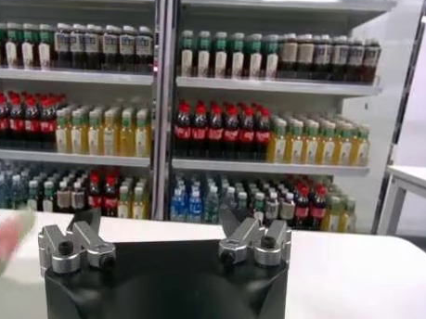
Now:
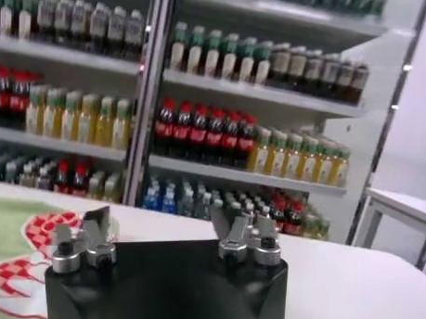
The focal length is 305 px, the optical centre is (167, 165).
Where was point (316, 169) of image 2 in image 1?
[337, 152]
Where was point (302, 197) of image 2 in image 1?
[326, 180]
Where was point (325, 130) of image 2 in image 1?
[343, 110]
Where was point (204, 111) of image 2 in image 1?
[219, 110]
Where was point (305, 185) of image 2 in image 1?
[327, 169]
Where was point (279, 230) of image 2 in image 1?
[304, 216]
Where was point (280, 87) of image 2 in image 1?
[291, 77]
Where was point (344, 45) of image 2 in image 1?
[353, 23]
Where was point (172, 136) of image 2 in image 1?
[191, 138]
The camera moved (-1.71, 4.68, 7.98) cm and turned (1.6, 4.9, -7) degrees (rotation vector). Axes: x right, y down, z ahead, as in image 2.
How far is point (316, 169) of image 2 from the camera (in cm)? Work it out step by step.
Match in image 1: (337, 152)
Lens distortion: small
Corrected for the turn = (337, 152) rotated by (-1.6, -4.9, 7) degrees = (304, 179)
Parallax in x = 304 - 316 = -12 px
Pixels from centre = 304 - 167 = 137 px
Depth = (focal length * move right - pixels from centre * move ahead) / parallax = (305 * (-1.71) - 137 * 7.98) / (-12) = (-521.55 - 1093.26) / (-12) = -1614.81 / (-12) = 134.6 cm
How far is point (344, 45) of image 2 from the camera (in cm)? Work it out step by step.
Match in image 1: (353, 23)
Lens distortion: small
Corrected for the turn = (353, 23) rotated by (-1.6, -4.9, 7) degrees = (331, 60)
Parallax in y = 60 - 45 = 15 px
Pixels from centre = 60 - 165 = -105 px
Depth = (focal length * move down - pixels from centre * move ahead) / parallax = (305 * 4.68 - (-105) * 7.98) / 15 = (1427.4 - (-837.9)) / 15 = 2265.3 / 15 = 151.0 cm
